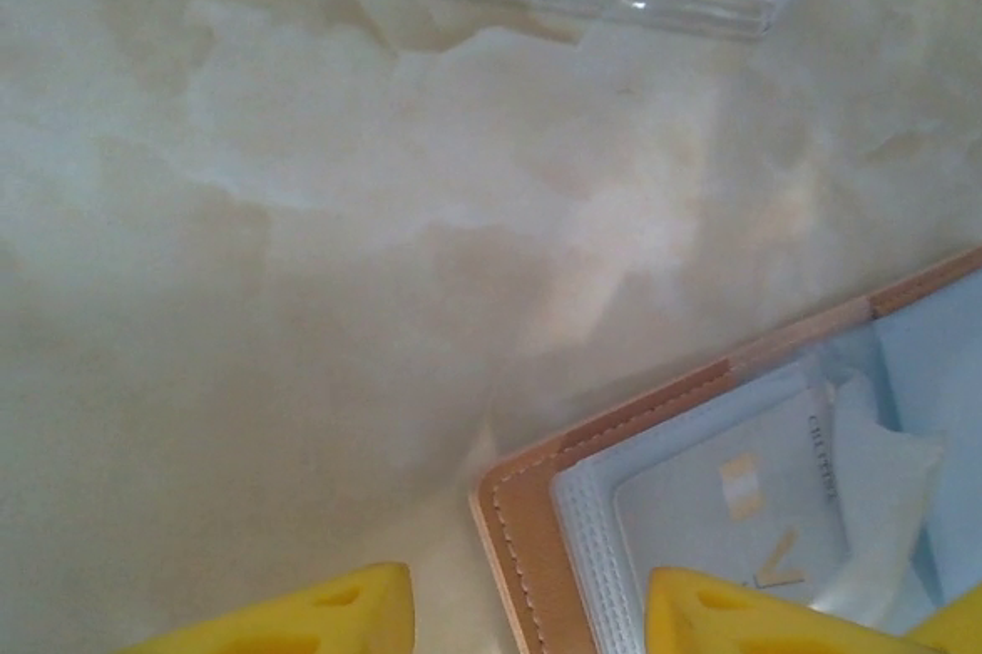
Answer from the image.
How far to go forward till I'm level with the pale credit card at x=735, y=512?
=> 3 centimeters
Determine the left-right offset of the pale credit card at x=735, y=512 from the fingertips.
=> 4 centimeters right
What's the distance from my viewpoint to the card holder at x=522, y=557?
=> 11 centimeters
